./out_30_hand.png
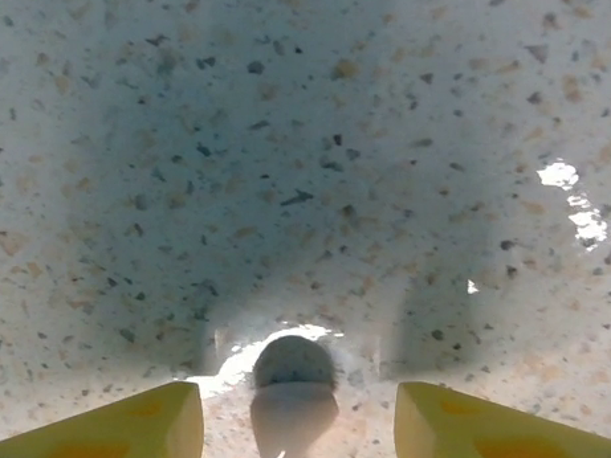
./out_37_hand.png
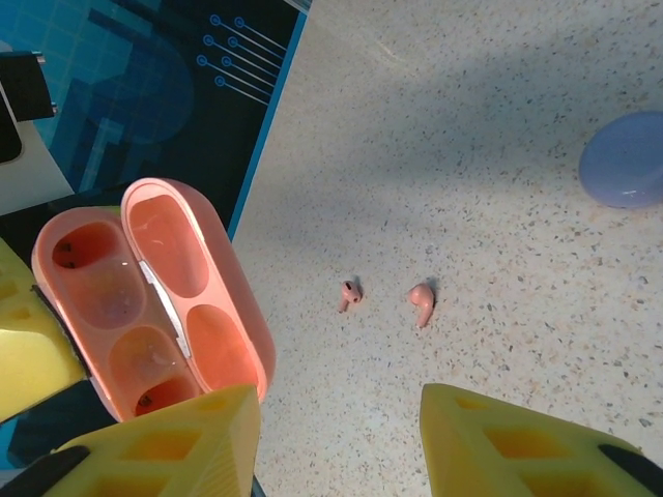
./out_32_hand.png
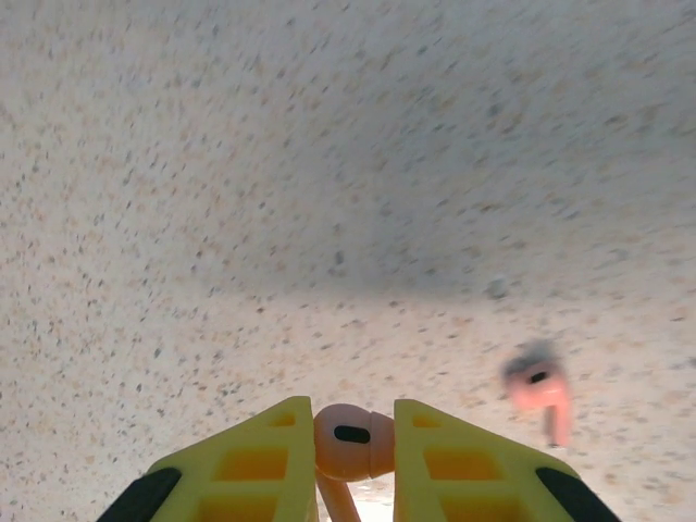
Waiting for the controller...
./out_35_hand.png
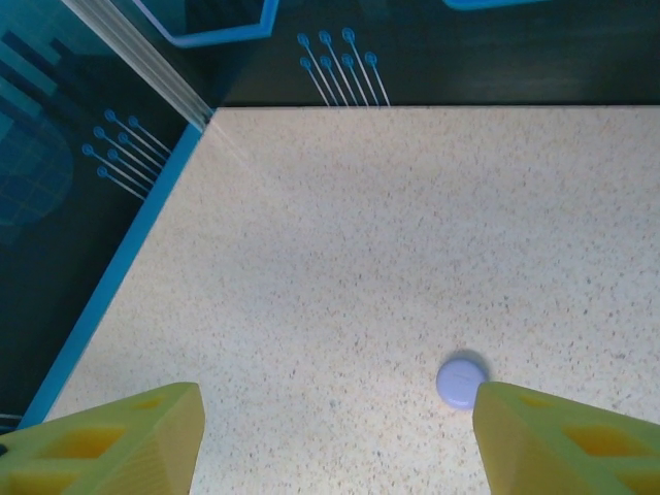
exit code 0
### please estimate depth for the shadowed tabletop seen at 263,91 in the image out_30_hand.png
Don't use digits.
eight centimetres

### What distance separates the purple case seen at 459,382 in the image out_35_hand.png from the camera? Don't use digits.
thirty-nine centimetres

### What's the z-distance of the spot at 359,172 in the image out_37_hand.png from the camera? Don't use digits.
forty-three centimetres

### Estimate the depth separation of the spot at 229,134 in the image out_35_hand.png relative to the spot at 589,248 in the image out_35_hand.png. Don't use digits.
thirty-four centimetres

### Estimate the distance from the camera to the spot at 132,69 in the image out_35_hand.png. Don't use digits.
seventy-two centimetres

